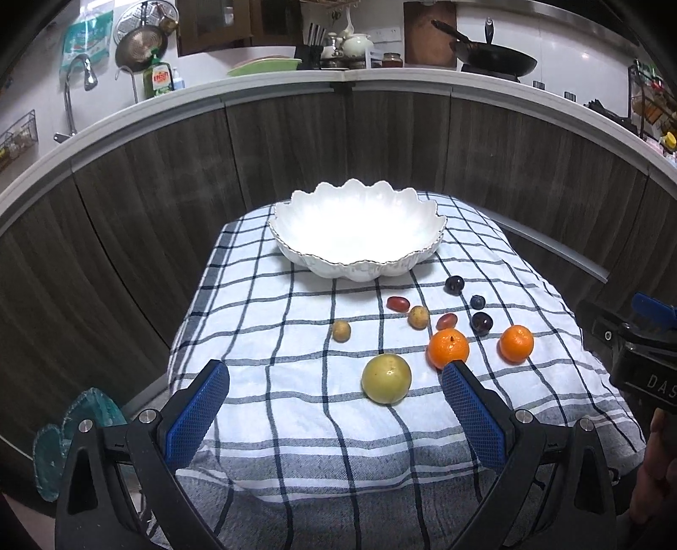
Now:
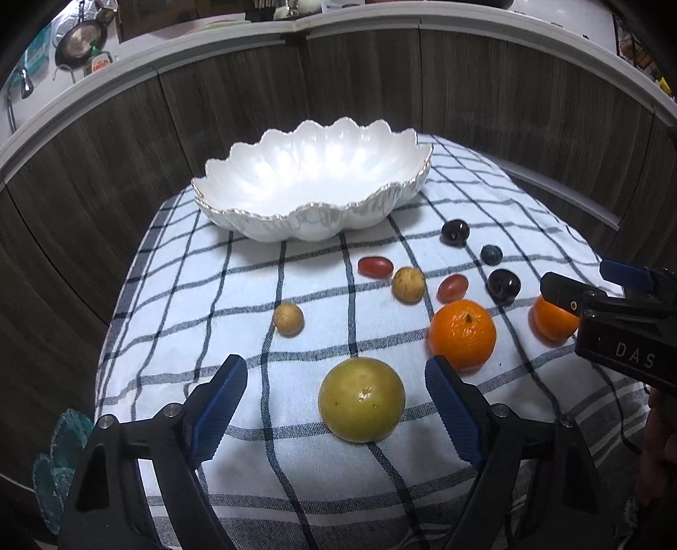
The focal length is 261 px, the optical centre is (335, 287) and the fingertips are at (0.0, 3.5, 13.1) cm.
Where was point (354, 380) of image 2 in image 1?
[386, 362]
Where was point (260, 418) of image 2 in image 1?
[320, 389]
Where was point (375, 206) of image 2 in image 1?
[403, 264]
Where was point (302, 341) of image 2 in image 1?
[348, 345]
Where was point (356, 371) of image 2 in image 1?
[387, 358]
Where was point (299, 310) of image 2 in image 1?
[349, 326]
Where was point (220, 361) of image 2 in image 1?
[291, 353]
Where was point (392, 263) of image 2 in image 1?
[409, 302]
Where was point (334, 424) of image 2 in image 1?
[370, 390]
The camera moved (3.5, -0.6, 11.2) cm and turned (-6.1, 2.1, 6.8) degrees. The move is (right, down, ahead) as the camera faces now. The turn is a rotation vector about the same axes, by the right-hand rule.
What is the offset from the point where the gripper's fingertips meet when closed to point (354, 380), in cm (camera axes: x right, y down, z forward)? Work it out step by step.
In image 1: (386, 362)
Lens distortion: small
Without the rotation = (386, 362) rotated by (6.1, -2.1, -6.8) degrees = (382, 327)
Shift in y = 327 - 380 = -53 px
Pixels from centre = 327 - 287 = 40 px
Depth = (focal length · move down - pixels from centre · move ahead) / shift = (261 · (-0.6) - 40 · 11.2) / (-53) = (-156.6 - 448) / (-53) = -604.6 / (-53) = 11.4 cm
Right of the camera ≈ 0.9 cm
Down from the camera ≈ 4.2 cm
Offset = (right, down, depth) - fingertips = (0.9, 4.2, 11.4) - (0.0, 3.5, 13.1) = (0.9, 0.7, -1.7) cm
Would closing now pinch that exact spot? yes
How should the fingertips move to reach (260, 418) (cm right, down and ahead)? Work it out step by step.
In image 1: (320, 389)
Lens distortion: too large to triangulate
Estimated depth ≈ 14.6 cm
Right of the camera ≈ -4.8 cm
Down from the camera ≈ 8.3 cm
Offset = (right, down, depth) - fingertips = (-4.8, 8.3, 14.6) - (0.0, 3.5, 13.1) = (-4.8, 4.8, 1.5) cm
Would closing now pinch that exact spot? no
